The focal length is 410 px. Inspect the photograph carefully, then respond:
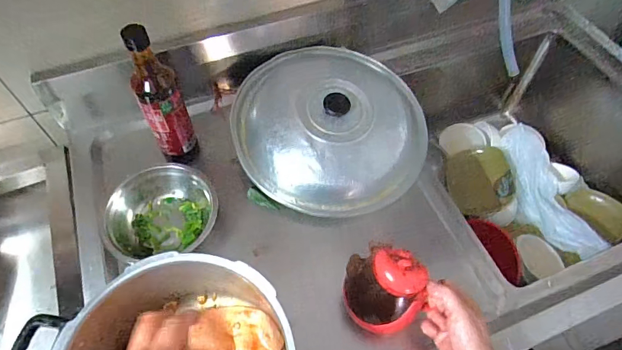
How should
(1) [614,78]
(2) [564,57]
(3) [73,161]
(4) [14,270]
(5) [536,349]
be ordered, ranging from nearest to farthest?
(3) [73,161]
(4) [14,270]
(1) [614,78]
(2) [564,57]
(5) [536,349]

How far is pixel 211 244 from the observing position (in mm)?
688

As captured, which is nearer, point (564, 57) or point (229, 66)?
point (229, 66)

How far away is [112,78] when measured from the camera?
0.791 metres

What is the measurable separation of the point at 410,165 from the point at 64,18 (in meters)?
0.600

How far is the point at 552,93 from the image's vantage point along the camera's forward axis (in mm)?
1123

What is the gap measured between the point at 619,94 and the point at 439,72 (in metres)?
0.414

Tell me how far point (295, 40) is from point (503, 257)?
579 mm

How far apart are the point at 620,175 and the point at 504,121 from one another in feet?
1.002

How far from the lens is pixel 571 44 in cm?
103.1

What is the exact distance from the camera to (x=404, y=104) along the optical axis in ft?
2.432

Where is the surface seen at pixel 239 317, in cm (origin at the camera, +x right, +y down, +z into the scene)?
(-9.7, 19.2, 54.6)

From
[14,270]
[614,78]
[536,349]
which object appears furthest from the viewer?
[536,349]

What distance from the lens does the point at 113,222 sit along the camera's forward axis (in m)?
0.607

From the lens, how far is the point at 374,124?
2.229 ft

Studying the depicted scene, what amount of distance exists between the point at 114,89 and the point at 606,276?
0.905 metres

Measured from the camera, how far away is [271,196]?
2.170 ft

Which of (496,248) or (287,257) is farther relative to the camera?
(496,248)

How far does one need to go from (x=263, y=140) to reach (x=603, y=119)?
85.1 centimetres

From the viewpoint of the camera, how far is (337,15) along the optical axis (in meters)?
0.801

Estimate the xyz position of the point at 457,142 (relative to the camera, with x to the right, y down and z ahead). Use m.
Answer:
(0.382, -0.084, 1.063)

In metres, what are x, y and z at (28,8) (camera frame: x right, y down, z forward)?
(-0.420, -0.248, 0.604)

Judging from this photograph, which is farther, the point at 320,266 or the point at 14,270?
the point at 14,270
